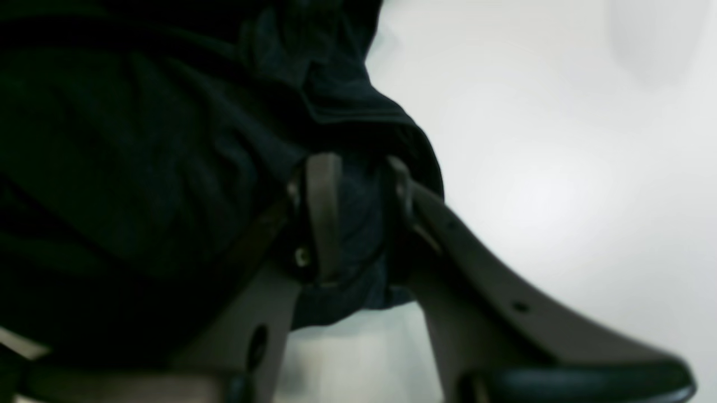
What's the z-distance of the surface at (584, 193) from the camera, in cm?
It's about 17.8cm away.
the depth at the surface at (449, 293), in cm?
About 7.0cm.
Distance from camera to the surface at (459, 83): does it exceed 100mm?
yes
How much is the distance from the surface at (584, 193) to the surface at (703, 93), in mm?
Around 113mm.
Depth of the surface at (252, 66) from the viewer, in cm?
Roughly 14.5cm from the viewpoint.
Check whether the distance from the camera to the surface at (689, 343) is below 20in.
yes
